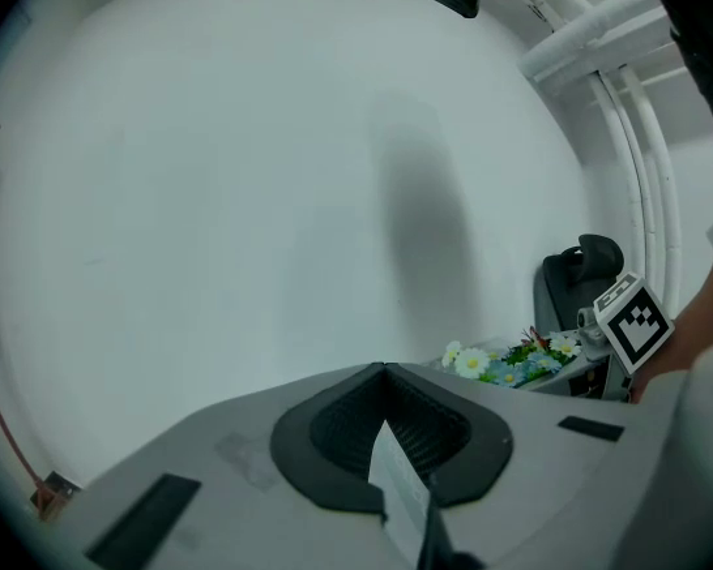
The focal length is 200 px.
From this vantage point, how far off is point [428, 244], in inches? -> Roughly 16.1 in.
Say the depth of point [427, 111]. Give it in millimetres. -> 370 mm or so.
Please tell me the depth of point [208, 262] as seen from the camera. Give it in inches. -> 12.6 in from the camera.
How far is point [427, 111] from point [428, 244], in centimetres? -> Just about 35.4 cm.
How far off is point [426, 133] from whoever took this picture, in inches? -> Depth: 14.8 in.
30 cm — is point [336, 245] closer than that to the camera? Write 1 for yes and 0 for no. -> 0
